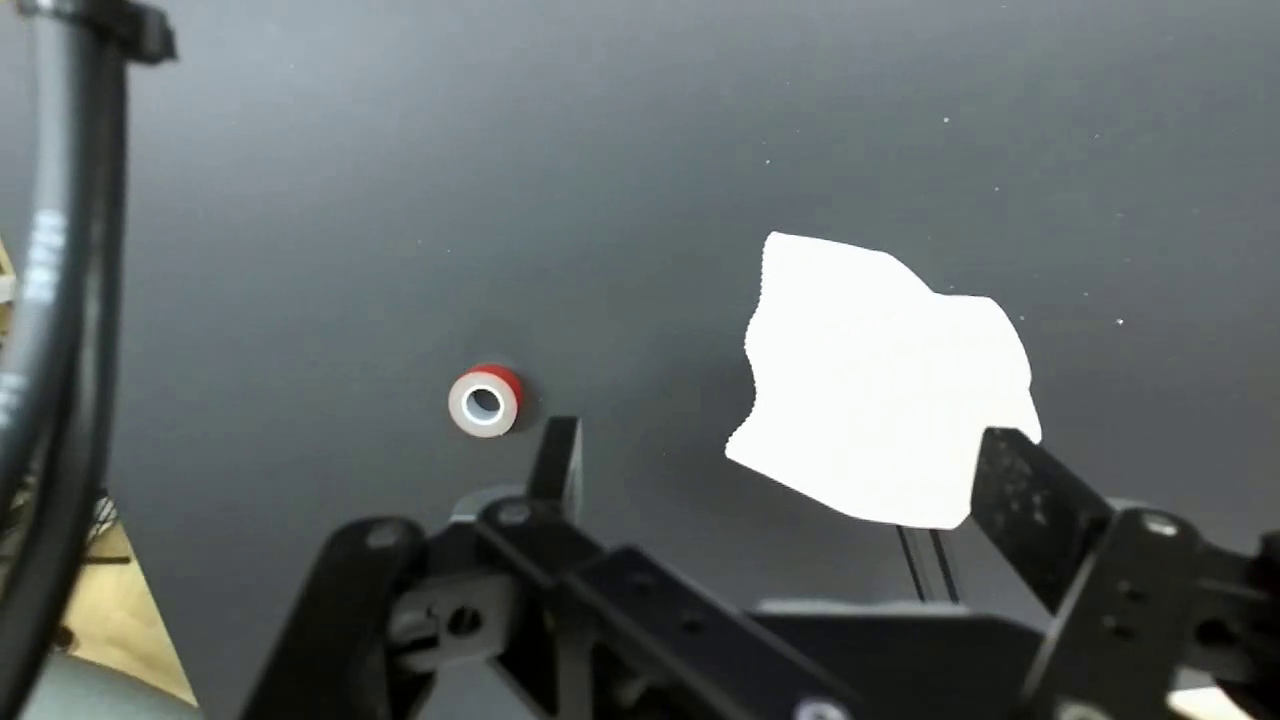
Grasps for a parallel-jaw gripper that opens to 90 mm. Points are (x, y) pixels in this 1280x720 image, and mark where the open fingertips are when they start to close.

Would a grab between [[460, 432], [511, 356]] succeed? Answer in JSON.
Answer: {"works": true}

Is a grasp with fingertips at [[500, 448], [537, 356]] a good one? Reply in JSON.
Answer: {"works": false, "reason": "slips"}

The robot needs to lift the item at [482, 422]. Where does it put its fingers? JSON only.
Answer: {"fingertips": [[451, 369], [526, 426]]}

